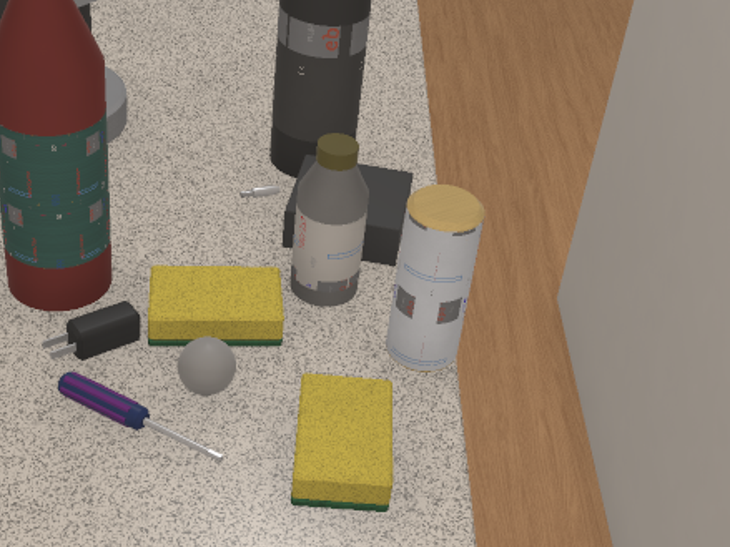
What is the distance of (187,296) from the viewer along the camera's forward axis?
33.01 inches

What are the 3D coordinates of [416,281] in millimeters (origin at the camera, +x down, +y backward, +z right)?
(6, -791, 35)

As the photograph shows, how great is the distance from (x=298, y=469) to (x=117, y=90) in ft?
1.532

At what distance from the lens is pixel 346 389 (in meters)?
0.780

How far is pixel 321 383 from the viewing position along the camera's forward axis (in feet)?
2.568

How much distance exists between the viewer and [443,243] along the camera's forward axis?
2.510ft

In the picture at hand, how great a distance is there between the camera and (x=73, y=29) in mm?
743

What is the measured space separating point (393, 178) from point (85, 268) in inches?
10.68

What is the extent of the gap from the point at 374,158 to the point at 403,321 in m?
0.283

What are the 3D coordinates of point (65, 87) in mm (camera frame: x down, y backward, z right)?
(-119, -745, -192)

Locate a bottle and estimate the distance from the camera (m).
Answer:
(49,120), 0.755 m

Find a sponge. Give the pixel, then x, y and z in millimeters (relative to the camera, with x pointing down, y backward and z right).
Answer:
[215,305], at (23, -834, -107)

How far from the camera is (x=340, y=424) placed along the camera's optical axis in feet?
2.473

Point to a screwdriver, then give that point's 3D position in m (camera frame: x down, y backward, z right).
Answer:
(118, 408), at (0.088, -0.763, -0.161)

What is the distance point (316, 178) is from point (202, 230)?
155mm

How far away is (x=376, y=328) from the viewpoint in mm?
875

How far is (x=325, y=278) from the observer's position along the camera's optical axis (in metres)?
0.871

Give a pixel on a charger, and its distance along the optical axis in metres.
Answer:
(98, 331), 0.806 metres

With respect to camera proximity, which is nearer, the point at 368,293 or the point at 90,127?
the point at 90,127
